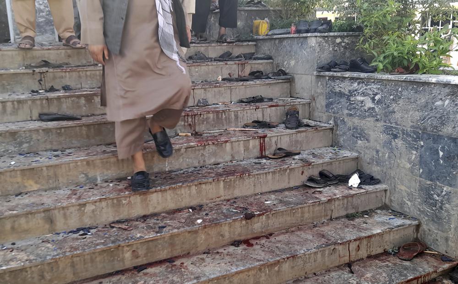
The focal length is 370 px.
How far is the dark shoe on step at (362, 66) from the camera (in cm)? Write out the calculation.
Edge pixels: (349, 65), (376, 68)
Real size ≈ 31.2 cm
Apparent size = sqrt((376 - 349)^2 + (68 - 65)^2) = 27 px
Distance = focal length * real size / apparent size = 370 * 31.2 / 27 = 427.6 cm
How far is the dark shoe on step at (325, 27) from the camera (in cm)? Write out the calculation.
Edge pixels: (316, 29), (331, 29)
Real size ≈ 19.0 cm
Apparent size = 331 - 316 = 15 px
Distance = focal length * real size / apparent size = 370 * 19.0 / 15 = 468.7 cm
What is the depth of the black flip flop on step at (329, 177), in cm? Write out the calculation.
Edge pixels: (319, 171), (337, 183)
Real size ≈ 22.2 cm
Apparent size = sqrt((337 - 319)^2 + (183 - 171)^2) = 22 px
Distance = focal length * real size / apparent size = 370 * 22.2 / 22 = 373.4 cm
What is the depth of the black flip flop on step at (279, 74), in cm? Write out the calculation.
Edge pixels: (267, 75), (291, 76)
Real size ≈ 31.8 cm
Apparent size = sqrt((291 - 267)^2 + (76 - 75)^2) = 24 px
Distance = focal length * real size / apparent size = 370 * 31.8 / 24 = 490.2 cm
